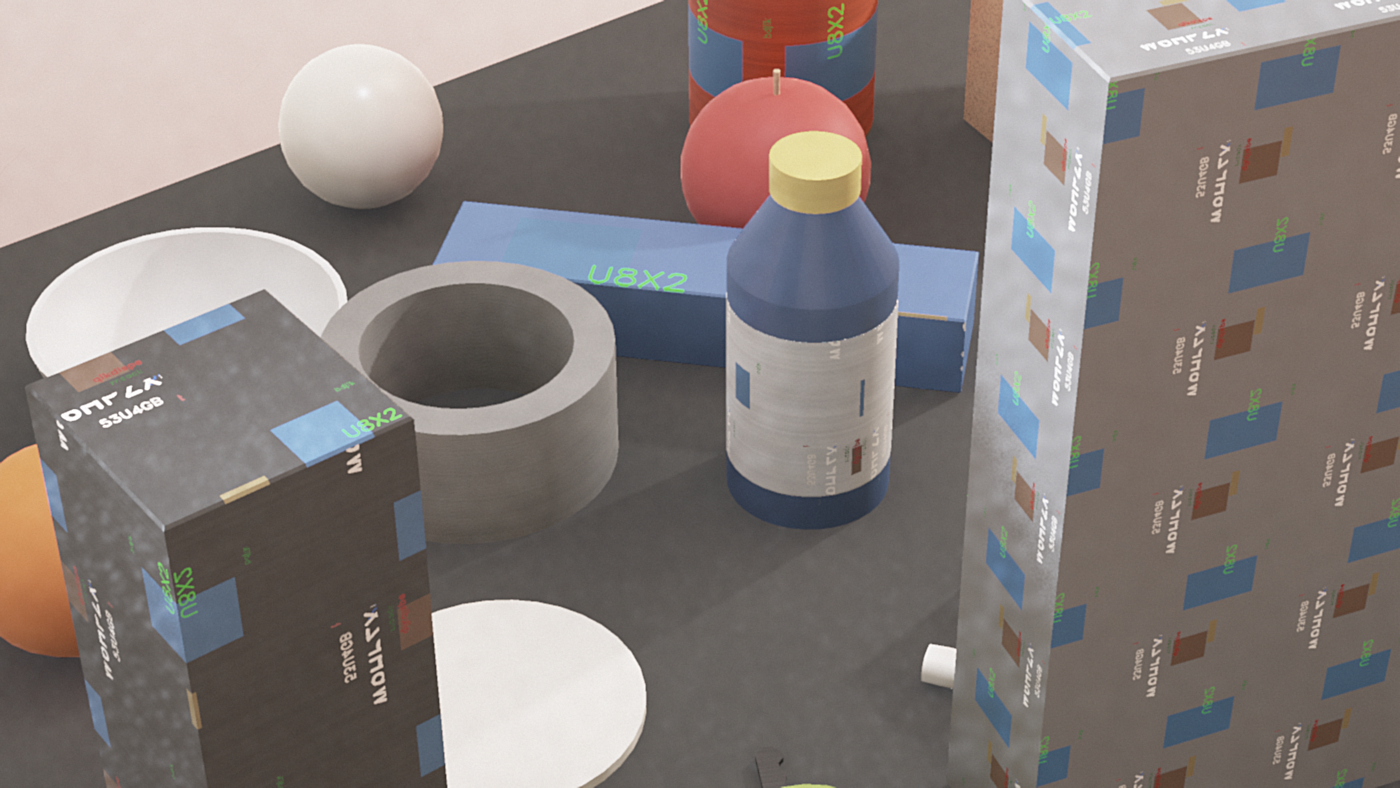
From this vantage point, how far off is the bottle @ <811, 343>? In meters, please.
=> ~0.849 m.
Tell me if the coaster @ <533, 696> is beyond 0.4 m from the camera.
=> Yes.
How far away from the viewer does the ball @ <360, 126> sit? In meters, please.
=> ~1.019 m.
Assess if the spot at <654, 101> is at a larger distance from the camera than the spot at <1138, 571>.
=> Yes.
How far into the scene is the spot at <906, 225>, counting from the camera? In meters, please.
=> ~1.051 m.
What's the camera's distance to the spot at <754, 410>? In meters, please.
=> ~0.875 m.
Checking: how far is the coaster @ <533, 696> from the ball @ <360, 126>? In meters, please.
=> ~0.292 m.
